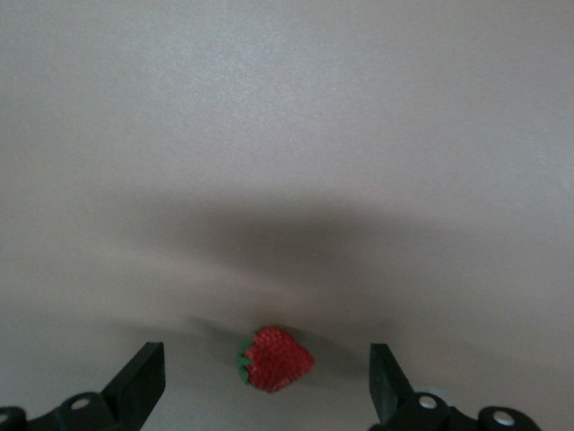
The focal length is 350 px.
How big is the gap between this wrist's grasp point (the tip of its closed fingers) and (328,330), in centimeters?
4.1

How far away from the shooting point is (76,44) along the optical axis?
161 millimetres

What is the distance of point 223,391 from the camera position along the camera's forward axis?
0.642ft

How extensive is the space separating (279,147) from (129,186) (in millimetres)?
77

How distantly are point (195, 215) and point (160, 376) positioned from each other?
76 millimetres

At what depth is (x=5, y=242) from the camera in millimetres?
177

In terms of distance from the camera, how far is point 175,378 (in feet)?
0.634

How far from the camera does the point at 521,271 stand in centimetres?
18.7

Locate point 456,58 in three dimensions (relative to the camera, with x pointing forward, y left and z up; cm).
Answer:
(16.6, -8.1, 7.7)

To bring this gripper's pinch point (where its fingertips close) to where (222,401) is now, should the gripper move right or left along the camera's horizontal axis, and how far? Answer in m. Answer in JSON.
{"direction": "left", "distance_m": 0.028}

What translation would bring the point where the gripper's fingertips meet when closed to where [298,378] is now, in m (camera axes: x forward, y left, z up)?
(0.031, -0.015, -0.027)

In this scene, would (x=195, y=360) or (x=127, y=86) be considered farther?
(x=195, y=360)

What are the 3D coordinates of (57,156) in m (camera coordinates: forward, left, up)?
(0.170, 0.114, 0.031)

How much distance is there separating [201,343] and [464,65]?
0.196 meters

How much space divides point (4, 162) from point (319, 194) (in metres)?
0.156

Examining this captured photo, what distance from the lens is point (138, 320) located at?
186mm

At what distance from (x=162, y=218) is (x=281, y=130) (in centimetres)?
7.4

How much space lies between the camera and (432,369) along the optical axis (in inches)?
7.73

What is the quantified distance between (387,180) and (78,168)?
15.5cm

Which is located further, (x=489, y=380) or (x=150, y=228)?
(x=489, y=380)

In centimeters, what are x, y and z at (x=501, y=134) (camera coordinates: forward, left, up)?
(17.3, -10.6, 4.3)

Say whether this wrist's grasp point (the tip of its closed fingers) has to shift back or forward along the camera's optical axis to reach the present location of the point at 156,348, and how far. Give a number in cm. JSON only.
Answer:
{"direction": "back", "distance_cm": 2.2}

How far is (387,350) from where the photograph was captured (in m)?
0.140

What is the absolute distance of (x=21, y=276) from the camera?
18.0 centimetres
